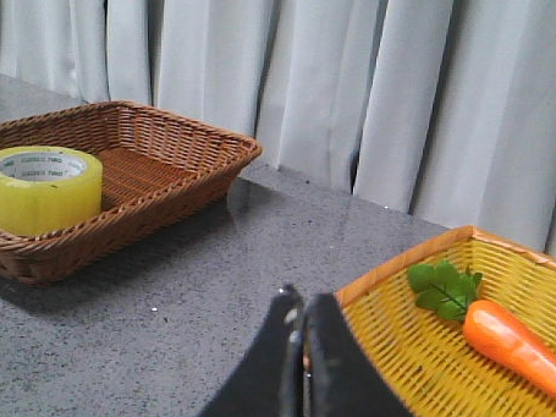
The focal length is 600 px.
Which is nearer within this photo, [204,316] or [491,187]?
[204,316]

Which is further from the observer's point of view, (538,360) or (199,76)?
(199,76)

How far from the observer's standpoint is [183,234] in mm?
631

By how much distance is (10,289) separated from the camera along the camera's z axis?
51.2 cm

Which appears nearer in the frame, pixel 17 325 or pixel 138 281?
pixel 17 325

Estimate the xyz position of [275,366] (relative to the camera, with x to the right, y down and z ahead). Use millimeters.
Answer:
(0, 22, 86)

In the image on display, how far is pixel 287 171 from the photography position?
82.5cm

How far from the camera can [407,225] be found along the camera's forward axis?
72.0 cm

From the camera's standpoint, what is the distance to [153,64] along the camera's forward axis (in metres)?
0.905

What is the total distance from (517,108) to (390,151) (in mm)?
158

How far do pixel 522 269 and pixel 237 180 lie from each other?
1.229ft

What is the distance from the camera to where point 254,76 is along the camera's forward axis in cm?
81.4

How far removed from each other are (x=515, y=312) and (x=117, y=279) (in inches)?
14.00

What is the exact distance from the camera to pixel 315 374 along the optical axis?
9.0 centimetres

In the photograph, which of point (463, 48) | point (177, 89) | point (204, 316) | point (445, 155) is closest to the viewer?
point (204, 316)

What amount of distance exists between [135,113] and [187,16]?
15.7 cm

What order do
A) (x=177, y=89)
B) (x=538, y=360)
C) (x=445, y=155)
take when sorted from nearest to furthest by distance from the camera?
(x=538, y=360) < (x=445, y=155) < (x=177, y=89)

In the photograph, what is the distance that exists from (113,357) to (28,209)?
17.3cm

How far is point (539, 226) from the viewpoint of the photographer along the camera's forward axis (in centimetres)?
68.3

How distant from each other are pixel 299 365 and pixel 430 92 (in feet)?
2.128

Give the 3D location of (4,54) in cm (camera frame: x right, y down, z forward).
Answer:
(-48.0, -27.2, 106.9)

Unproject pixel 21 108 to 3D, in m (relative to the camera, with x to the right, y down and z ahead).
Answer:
(-0.391, -0.154, 0.931)

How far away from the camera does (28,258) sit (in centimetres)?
46.8
